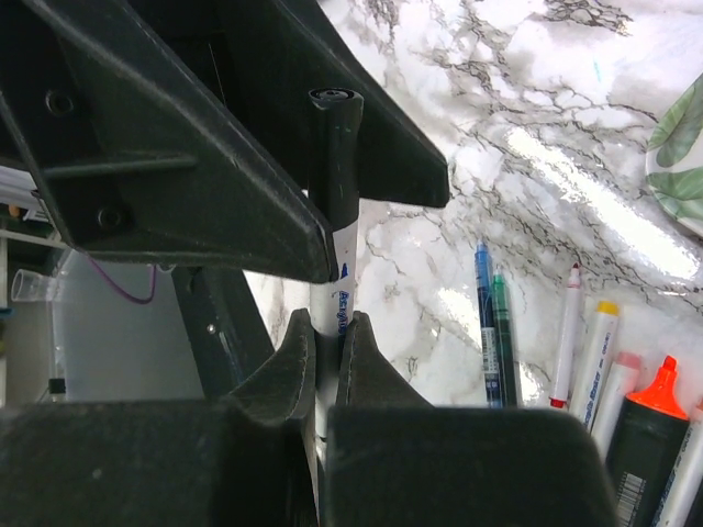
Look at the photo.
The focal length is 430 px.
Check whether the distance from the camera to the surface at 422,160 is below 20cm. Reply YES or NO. YES.
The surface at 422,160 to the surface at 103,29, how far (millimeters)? I get 74mm.
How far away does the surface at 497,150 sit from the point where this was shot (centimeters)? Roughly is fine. Roughly 31cm from the viewpoint.
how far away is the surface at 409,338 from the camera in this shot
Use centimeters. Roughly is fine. Looks like 33cm.
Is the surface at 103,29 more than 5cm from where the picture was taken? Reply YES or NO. YES.
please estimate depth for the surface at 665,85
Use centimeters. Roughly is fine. Its depth is about 25cm.
